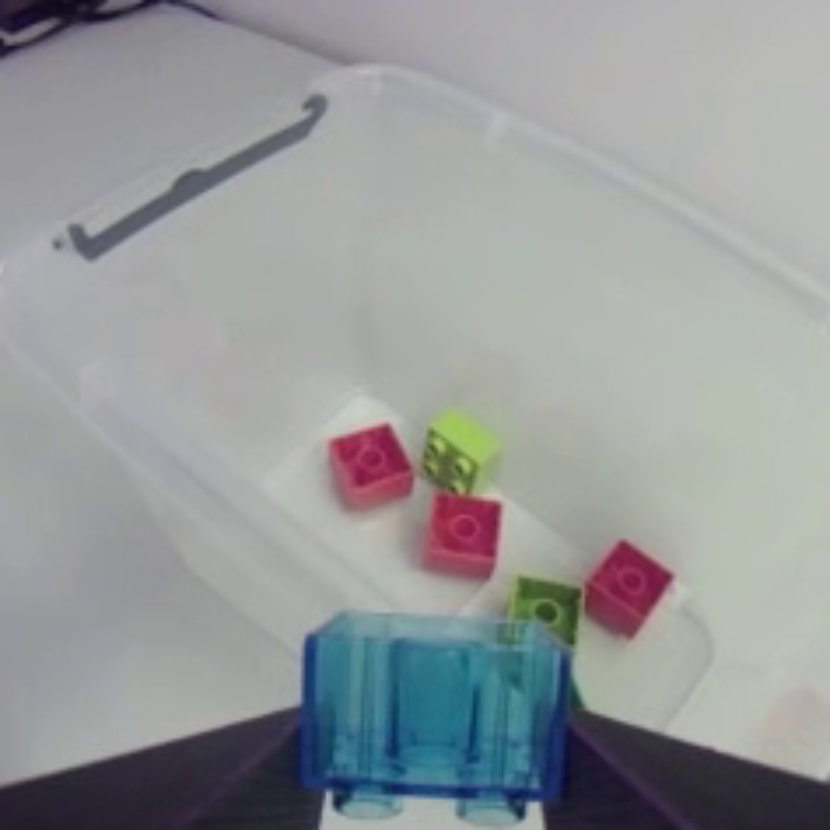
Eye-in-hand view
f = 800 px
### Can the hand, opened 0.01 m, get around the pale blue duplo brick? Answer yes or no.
no

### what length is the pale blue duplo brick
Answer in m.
0.03

